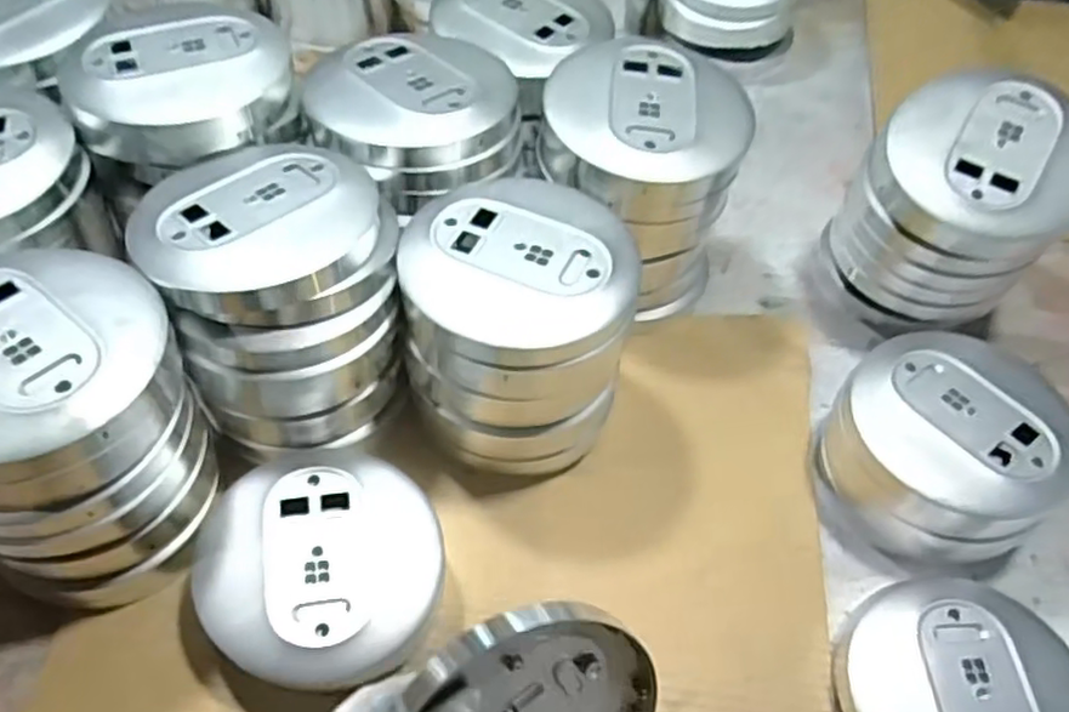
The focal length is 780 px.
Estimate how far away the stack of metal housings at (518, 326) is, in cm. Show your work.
Opposite edges: (518, 176), (518, 476)
Real size: about 18.9 cm
Size in pixels = 476 - 176 = 300 px
Depth = focal length * real size / size in pixels = 780 * 18.9 / 300 = 49.1 cm
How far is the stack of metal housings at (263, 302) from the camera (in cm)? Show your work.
Opposite edges: (263, 144), (263, 457)
Real size: about 18.9 cm
Size in pixels = 457 - 144 = 313 px
Depth = focal length * real size / size in pixels = 780 * 18.9 / 313 = 47.1 cm
